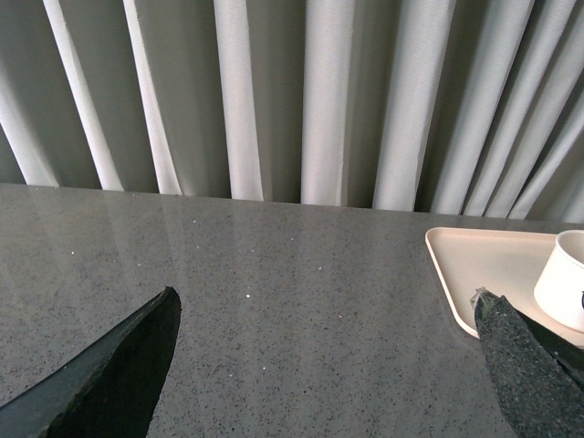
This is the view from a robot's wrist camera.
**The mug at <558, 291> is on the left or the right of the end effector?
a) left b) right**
b

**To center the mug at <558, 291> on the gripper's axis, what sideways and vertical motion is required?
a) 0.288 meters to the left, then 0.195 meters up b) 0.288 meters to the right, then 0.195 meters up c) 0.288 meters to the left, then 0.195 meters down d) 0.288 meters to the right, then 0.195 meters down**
d

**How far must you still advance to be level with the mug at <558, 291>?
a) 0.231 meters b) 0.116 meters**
a

